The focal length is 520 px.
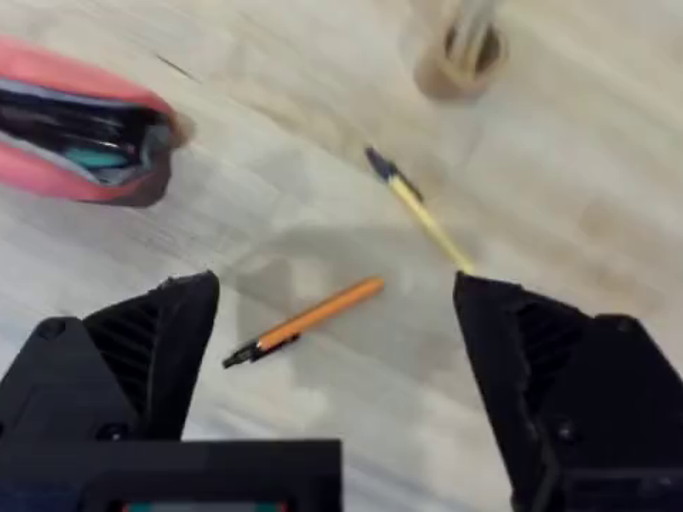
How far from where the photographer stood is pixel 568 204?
0.458 m

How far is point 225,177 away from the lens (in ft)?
1.363

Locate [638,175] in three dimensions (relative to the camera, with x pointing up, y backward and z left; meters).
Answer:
(0.072, -0.467, -0.264)

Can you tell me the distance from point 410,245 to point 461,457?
0.614 feet

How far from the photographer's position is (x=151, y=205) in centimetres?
40.8

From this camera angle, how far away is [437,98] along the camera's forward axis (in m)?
0.436

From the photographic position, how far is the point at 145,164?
36.7 cm

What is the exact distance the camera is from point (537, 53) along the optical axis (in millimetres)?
452

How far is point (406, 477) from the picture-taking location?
0.444 m

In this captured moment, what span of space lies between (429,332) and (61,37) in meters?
0.375

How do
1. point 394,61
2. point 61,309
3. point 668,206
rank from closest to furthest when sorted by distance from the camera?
point 61,309 → point 394,61 → point 668,206

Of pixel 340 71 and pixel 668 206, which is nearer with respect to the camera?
pixel 340 71

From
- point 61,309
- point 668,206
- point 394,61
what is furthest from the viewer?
point 668,206

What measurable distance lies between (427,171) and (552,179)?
0.113 metres

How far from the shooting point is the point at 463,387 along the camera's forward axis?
1.470 feet

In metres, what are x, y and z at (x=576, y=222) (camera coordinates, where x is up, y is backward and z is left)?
(0.029, -0.459, -0.206)

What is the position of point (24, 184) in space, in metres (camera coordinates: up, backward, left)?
(0.045, -0.324, 0.200)

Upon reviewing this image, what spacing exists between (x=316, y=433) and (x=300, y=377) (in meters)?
0.048

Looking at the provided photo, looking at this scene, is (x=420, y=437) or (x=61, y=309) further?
(x=420, y=437)

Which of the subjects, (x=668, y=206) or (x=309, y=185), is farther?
(x=668, y=206)

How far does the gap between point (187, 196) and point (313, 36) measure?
0.548ft

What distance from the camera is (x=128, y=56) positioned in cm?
40.2

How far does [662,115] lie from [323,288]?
0.342 metres
